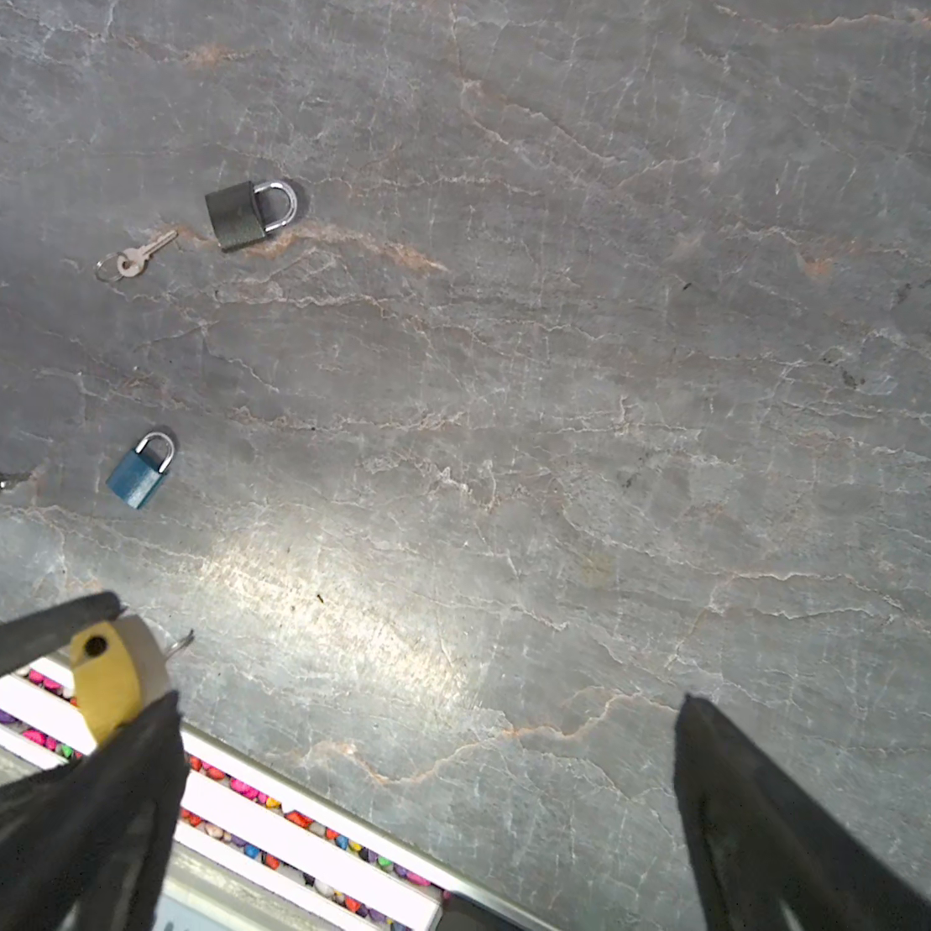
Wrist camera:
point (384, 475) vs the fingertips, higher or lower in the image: higher
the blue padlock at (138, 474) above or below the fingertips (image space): above
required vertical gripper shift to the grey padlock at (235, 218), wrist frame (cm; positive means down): -3.3
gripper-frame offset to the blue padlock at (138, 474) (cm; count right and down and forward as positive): -16.5, 9.3, 21.8
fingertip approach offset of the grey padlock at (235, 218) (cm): 27.6
